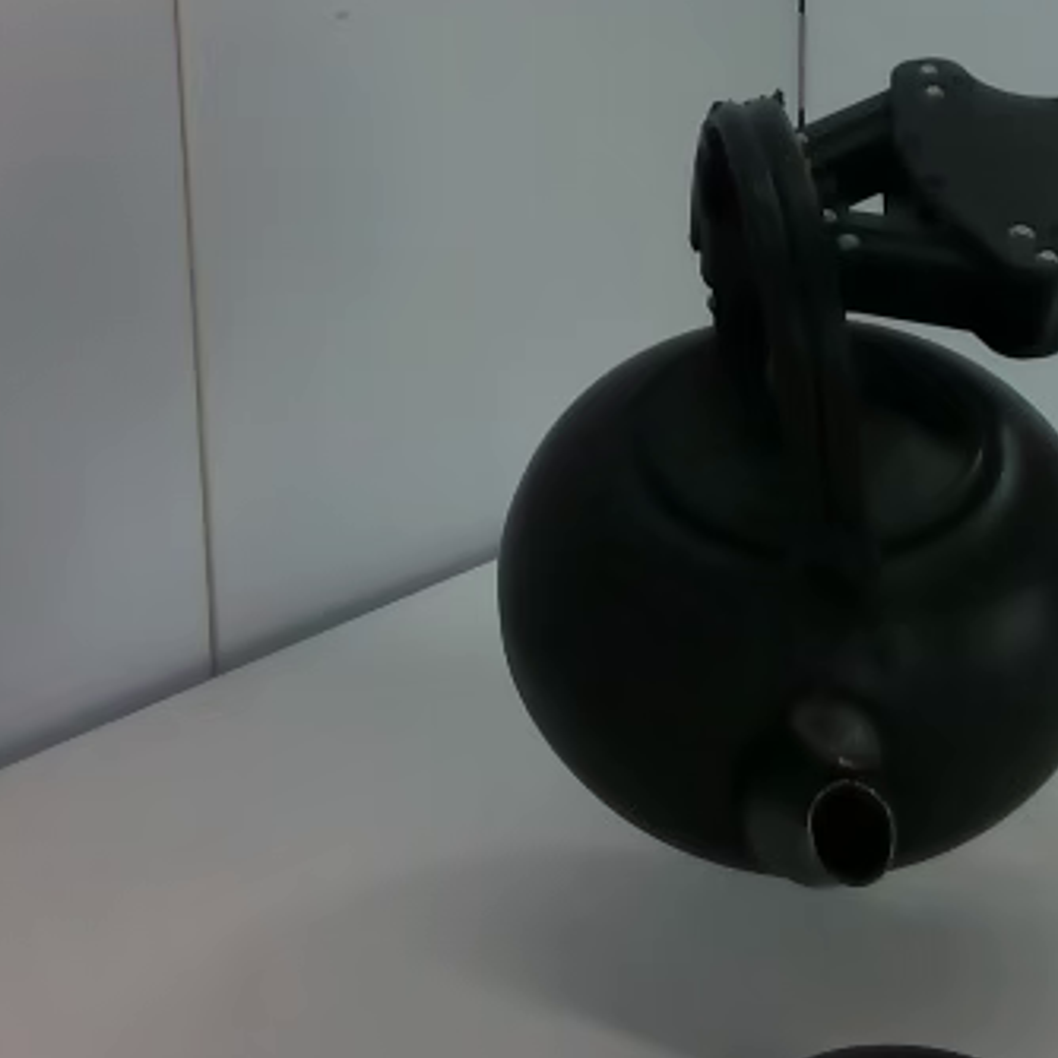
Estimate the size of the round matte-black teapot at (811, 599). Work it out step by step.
True span: about 11.6 cm
Edges: (619, 369), (995, 818)
Span in pixels = sqrt((995 - 619)^2 + (818 - 369)^2) = 586 px
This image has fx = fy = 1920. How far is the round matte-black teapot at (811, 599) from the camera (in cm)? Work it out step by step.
Depth = focal length * true span / span in pixels = 1920 * 11.6 / 586 = 38.0 cm
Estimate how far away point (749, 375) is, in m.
0.380
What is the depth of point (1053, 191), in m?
0.394
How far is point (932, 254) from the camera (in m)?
0.387
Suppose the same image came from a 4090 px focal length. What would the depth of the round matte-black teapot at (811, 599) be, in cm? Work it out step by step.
Depth = focal length * true span / span in pixels = 4090 * 11.6 / 586 = 81.0 cm
